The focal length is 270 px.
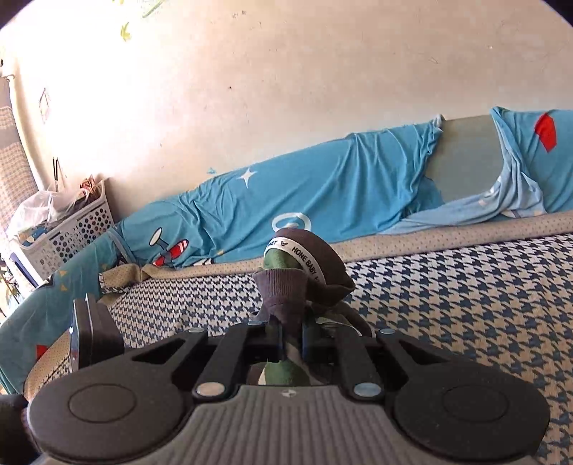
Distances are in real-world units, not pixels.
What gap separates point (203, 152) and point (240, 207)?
0.613 ft

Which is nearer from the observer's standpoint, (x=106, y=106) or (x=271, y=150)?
(x=271, y=150)

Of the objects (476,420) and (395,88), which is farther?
(395,88)

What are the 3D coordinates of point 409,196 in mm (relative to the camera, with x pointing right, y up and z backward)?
(173, 76, -349)

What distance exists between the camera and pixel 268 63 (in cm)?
41.0

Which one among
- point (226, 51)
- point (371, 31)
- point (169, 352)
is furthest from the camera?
point (226, 51)

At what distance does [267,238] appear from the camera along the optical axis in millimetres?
485

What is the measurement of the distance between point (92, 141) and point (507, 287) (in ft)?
3.636

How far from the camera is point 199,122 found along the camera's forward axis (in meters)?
0.524

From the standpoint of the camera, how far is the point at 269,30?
1.219 ft

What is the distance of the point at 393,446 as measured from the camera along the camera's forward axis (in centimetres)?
3.8

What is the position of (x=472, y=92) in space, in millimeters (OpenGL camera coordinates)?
(301, 258, -301)

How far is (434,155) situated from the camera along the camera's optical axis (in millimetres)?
329

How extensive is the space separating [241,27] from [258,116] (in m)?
0.200

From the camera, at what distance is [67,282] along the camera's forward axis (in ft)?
1.714

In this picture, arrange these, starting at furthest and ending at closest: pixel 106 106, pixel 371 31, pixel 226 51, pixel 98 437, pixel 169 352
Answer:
pixel 106 106
pixel 226 51
pixel 371 31
pixel 169 352
pixel 98 437

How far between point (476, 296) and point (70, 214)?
97.3 cm

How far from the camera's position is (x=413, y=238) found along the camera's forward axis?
13.94 inches

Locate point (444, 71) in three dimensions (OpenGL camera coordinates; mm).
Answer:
(250, 287, -303)

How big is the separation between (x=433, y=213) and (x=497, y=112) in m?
0.202

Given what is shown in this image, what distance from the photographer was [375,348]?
3.06 inches

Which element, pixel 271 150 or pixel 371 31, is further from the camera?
pixel 271 150

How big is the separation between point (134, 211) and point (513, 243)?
2.867 feet
